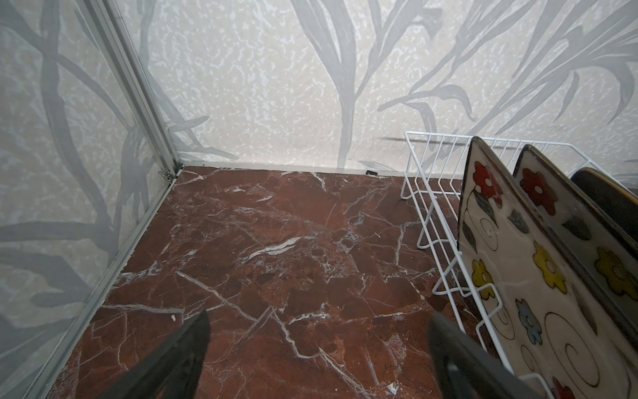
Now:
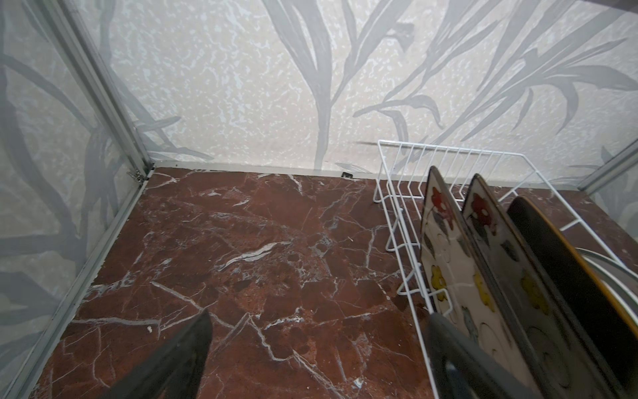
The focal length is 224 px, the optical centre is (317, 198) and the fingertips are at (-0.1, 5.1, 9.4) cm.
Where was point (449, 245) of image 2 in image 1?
[497, 228]
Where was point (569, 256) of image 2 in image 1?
out of view
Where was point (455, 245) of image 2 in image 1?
[505, 224]
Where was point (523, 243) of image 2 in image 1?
[601, 212]
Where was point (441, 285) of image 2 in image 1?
[485, 281]
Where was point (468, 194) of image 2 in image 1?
[516, 171]
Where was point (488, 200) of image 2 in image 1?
[545, 171]
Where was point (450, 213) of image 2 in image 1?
[498, 188]
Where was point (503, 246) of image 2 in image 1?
[567, 226]
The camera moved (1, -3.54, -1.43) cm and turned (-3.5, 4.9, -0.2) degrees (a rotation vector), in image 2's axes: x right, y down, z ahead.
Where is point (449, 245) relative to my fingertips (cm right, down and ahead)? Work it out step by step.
Same point in image 1: (497, 228)
Lens distortion: small
With the camera's turn undone = (497, 228) rotated by (3.5, -4.9, 0.2) degrees = (466, 213)
Parallax in y = 213 - 245 = -32 px
Pixels from centre = 213 - 198 = 15 px
Depth = (focal length * move down - pixels from centre * move ahead) / parallax = (224 * (-3.54) - 15 * (-1.43)) / (-32) = (-792.96 - (-21.45)) / (-32) = -771.51 / (-32) = 24.1 cm
Right of the camera ≈ 14.2 cm
Down from the camera ≈ 4.7 cm
From the fingertips = (right, down, depth) - fingertips = (14.2, 4.7, 24.1) - (-0.1, 5.1, 9.4) = (14.3, -0.4, 14.7) cm
Between the fingers? no
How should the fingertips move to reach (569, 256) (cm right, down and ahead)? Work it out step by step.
Same point in image 1: out of view, so can't triangulate
Depth by eye ≈ 19.6 cm
Right of the camera ≈ 22.1 cm
Down from the camera ≈ 4.7 cm
From the fingertips = (right, down, depth) - fingertips = (22.1, 4.7, 19.6) - (-0.1, 5.1, 9.4) = (22.2, -0.4, 10.2) cm
Between the fingers? no
